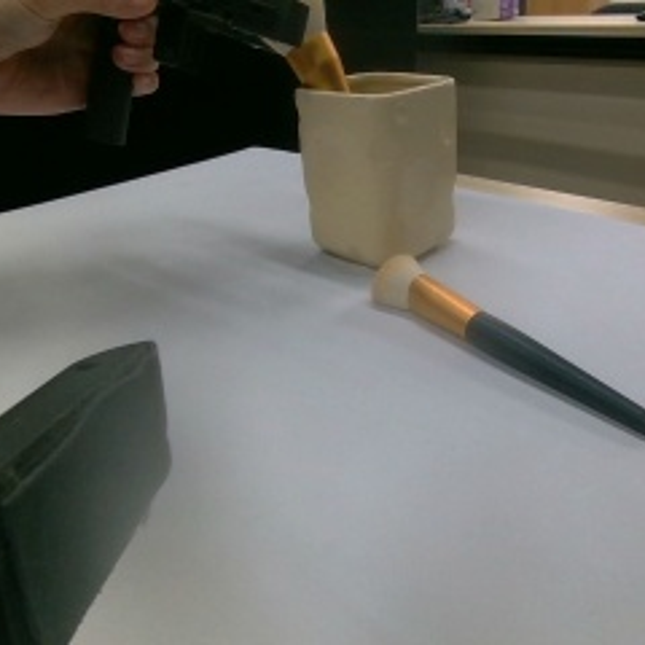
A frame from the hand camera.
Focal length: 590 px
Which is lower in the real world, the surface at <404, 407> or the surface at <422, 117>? The surface at <404, 407> is lower.
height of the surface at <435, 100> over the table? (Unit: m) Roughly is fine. It's 0.10m up.
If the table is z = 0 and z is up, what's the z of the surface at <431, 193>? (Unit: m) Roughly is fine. It's 0.04m up.
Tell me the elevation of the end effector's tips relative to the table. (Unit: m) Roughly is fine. The tips are 0.10m up.
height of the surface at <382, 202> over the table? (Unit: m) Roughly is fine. It's 0.05m up.
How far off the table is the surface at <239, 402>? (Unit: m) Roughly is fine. Its height is 0.00m.
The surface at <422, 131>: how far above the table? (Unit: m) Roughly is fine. Its height is 0.08m.
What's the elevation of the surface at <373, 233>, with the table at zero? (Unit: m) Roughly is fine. It's 0.03m up.
